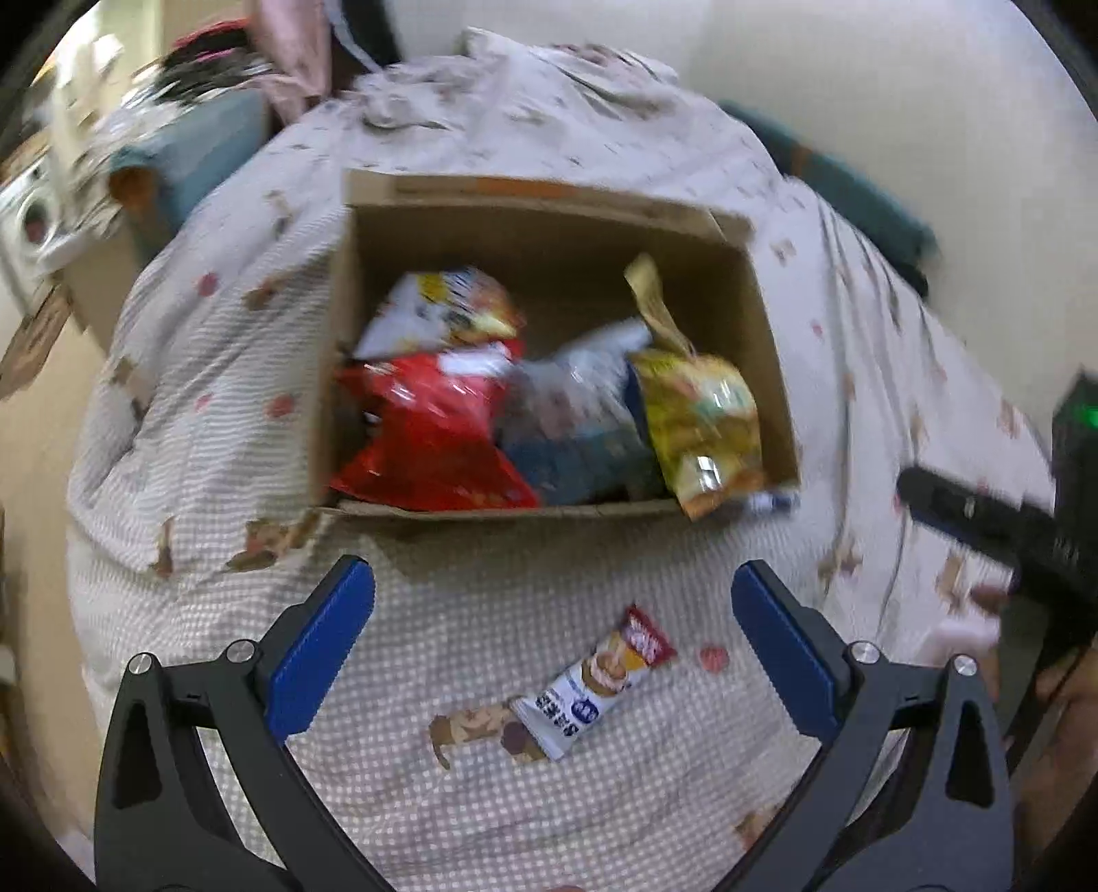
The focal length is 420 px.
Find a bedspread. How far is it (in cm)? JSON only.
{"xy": [196, 534], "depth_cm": 20.8}
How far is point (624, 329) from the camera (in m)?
0.256
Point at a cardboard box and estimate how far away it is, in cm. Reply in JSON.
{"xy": [558, 245], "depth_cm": 27.0}
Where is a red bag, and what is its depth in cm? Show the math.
Location: (432, 456)
Edge pixels: (417, 354), (436, 510)
Span in the image = sqrt((436 - 417)**2 + (510 - 354)**2) = 157 px
True span ~ 7.5 cm
Depth = focal length * true span / span in the image = 420 * 7.5 / 157 = 20.1 cm
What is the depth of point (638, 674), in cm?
21.9
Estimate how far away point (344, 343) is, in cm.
22.2
